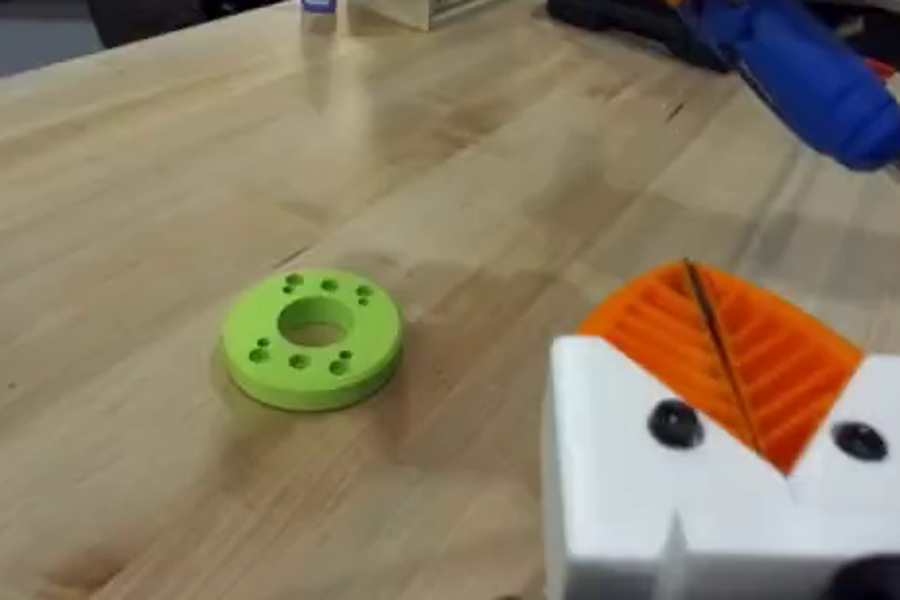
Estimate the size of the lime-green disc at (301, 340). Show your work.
Real size ≈ 8.5 cm
Opposite edges: (223, 340), (400, 340)
Size in pixels = 400 − 223 = 177 px
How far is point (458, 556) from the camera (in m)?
0.30
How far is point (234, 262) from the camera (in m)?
0.42
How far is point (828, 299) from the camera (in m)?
0.48
